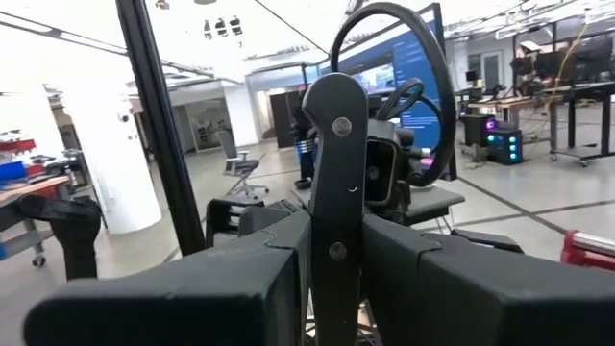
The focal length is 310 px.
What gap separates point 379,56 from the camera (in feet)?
3.076

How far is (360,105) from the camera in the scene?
0.325ft

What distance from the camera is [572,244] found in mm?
483

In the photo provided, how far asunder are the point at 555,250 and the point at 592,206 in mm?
988

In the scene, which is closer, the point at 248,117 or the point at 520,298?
the point at 520,298

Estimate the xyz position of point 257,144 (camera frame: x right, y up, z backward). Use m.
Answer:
(-0.932, 0.538, -5.760)

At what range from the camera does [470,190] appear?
3806mm

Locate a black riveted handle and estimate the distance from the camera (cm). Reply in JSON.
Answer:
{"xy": [335, 144], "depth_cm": 9.9}

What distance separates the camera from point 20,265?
3.627 metres

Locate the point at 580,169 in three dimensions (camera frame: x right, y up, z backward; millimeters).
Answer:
(3399, 51, -3835)

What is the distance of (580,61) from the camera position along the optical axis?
384.0 centimetres

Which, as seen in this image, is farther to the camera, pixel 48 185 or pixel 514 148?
pixel 514 148

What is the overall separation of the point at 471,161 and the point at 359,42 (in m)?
4.596

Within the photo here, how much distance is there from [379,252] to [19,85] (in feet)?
18.487

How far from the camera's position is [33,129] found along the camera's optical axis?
165.06 inches

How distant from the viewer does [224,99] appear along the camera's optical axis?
5.472 meters

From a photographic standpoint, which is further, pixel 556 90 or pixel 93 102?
pixel 556 90

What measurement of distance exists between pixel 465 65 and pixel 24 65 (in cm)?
642.6
